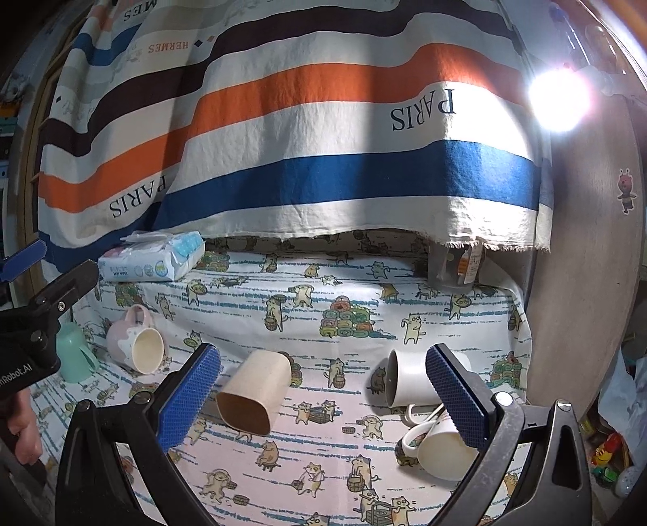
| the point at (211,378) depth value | 93 millimetres. |
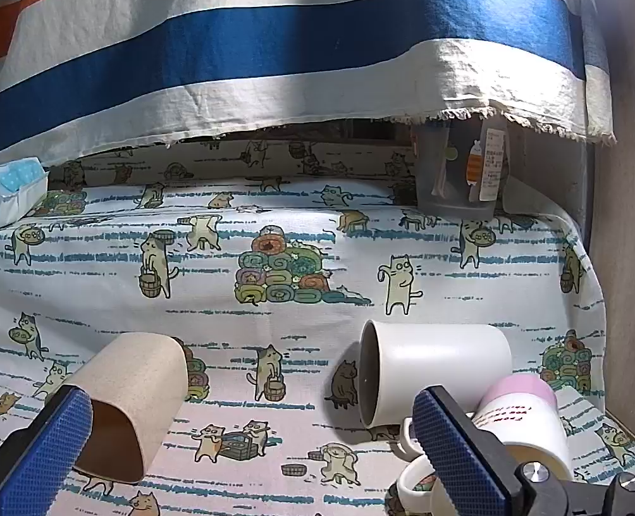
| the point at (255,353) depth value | 321 millimetres. |
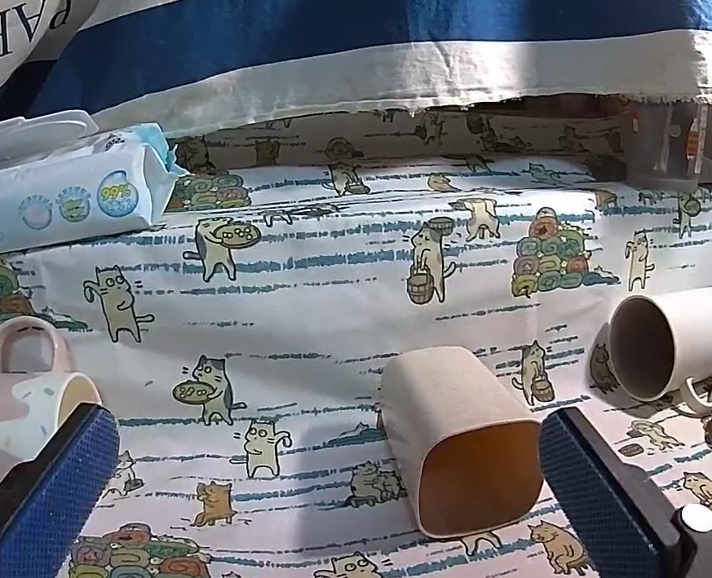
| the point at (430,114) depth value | 461 millimetres. |
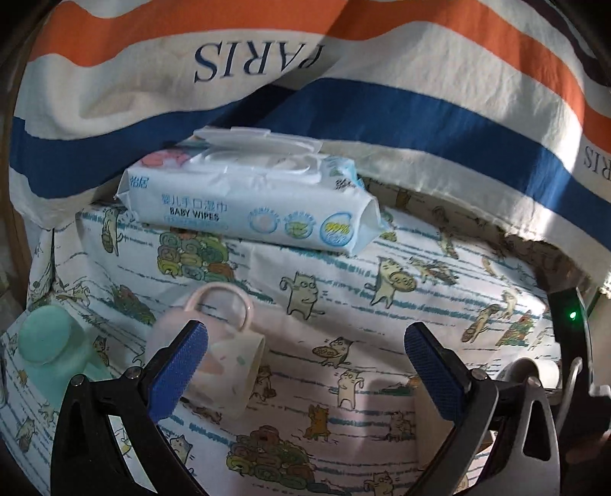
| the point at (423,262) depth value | 211 millimetres. |
